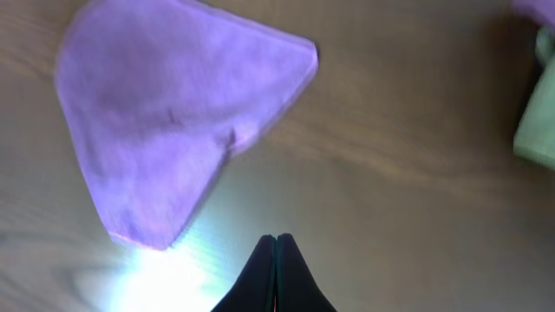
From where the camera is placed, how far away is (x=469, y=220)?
31.4 cm

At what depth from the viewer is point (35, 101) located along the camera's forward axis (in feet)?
1.151

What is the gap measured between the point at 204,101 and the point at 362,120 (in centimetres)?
18.6

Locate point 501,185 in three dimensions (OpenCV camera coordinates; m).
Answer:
(0.257, 0.034, 0.315)

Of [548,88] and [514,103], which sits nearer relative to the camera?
[548,88]

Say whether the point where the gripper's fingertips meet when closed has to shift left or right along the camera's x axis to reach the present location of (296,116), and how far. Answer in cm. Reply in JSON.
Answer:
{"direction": "right", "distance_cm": 2.5}

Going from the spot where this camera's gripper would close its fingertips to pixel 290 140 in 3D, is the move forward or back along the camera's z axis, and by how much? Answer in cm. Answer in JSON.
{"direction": "forward", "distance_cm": 23.7}

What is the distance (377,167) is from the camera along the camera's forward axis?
0.324 m

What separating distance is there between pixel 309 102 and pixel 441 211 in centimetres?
19.6

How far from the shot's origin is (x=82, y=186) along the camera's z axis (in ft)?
1.115

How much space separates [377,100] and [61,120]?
0.388 meters

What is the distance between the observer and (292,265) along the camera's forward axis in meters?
0.071

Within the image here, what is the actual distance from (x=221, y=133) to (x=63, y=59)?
231 mm

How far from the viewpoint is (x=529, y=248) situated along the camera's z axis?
1.013 feet

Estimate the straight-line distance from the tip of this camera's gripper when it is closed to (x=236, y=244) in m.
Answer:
0.245

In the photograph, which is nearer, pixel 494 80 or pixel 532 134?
pixel 532 134

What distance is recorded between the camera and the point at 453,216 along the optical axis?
1.036 feet

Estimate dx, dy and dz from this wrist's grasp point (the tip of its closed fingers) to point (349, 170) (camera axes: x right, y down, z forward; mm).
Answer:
(87, -17, 231)

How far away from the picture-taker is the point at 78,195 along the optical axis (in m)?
0.339

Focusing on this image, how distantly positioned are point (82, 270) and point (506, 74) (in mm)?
551

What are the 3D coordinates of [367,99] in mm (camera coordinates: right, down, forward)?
(109, -65, 330)

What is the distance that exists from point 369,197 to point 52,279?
38.9 cm

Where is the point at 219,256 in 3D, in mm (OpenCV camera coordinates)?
(-64, 119, 326)

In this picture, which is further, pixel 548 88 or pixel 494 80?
pixel 494 80

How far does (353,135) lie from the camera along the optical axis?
12.92 inches
